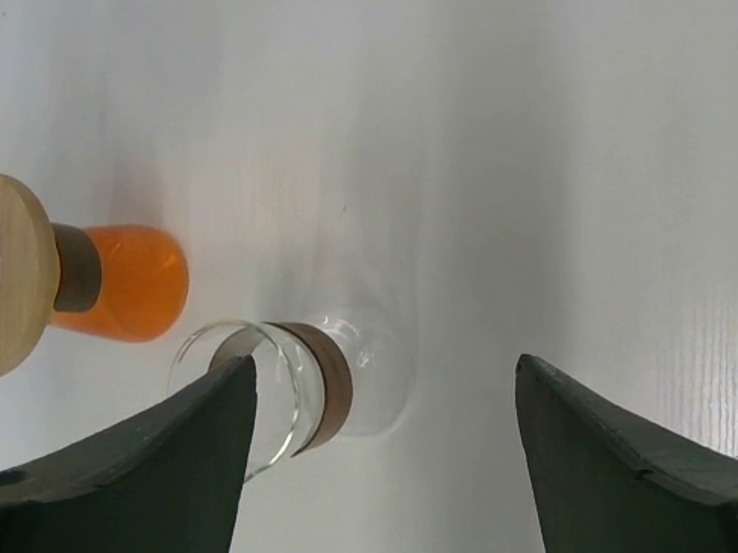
Distance between the point at (3, 196) and the point at (211, 478) please
[A] 43 cm
[B] 28 cm
[C] 18 cm

B

What's the z-distance of the point at (294, 312) from the camera?
[A] 41 cm
[B] 65 cm

A

Guess how far the point at (18, 479) is from the lens.
[A] 15 cm
[B] 8 cm

B

Distance of the point at (3, 196) from the lens?
[A] 15 cm
[B] 32 cm

B

What's the as-the-crow-flies distance from the point at (18, 479) to the point at (294, 312)?
[A] 10 cm
[B] 34 cm
[C] 18 cm

B

